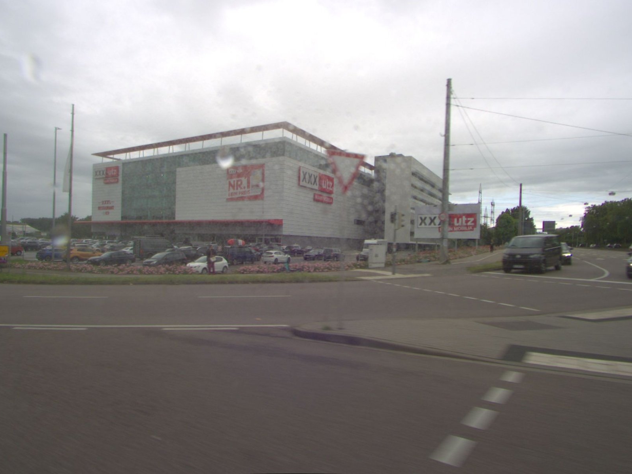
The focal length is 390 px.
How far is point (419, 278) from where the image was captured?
19.3 meters

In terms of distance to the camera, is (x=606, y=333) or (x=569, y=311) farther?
(x=569, y=311)

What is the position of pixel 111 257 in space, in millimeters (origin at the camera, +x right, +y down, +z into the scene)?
(-19826, 1937, 36412)

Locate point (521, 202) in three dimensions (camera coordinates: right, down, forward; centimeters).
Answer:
(3701, -588, 7253)

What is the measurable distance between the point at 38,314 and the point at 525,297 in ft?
44.0

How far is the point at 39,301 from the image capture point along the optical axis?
36.0ft

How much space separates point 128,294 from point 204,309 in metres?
4.99

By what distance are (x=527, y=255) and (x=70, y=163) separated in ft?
94.6

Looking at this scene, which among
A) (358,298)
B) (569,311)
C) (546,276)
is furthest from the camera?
(546,276)

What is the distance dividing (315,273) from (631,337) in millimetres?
13292

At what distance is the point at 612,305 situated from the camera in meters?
10.4

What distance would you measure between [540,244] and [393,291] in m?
12.2

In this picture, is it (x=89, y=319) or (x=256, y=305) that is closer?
(x=89, y=319)

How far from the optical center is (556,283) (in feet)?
53.2

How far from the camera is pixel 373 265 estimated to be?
977 inches

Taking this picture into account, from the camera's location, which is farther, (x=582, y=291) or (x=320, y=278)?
(x=320, y=278)

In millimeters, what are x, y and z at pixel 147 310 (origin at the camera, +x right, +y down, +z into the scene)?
(-4163, 1744, 9334)

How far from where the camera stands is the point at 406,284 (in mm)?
16265

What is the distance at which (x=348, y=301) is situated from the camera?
439 inches

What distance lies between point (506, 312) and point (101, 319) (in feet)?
30.4

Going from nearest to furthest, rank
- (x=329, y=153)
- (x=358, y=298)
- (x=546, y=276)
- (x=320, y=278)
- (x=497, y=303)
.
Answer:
(x=329, y=153) → (x=497, y=303) → (x=358, y=298) → (x=320, y=278) → (x=546, y=276)

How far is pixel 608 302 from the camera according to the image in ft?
35.9

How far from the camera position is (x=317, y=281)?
58.1 feet
